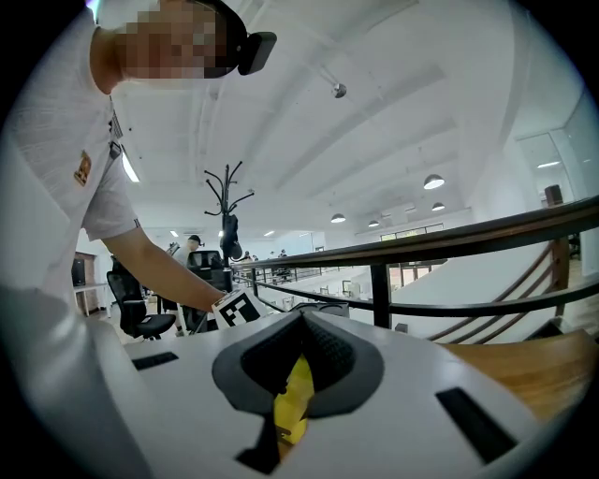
greater camera distance (point (343,157), point (215,242)):
Point (215,242)
greater camera distance (point (375,180), point (316,246)):
Point (316,246)
greater camera distance (point (270,163), point (211,154)):
Point (270,163)
point-to-point distance point (292,218)–point (270,163):
2.65 meters
distance between point (343,157) and point (375,180):
2.05 meters
distance from camera to point (292,218):
6.28 meters
distance from point (316,246) to point (211,154):
5.96 meters
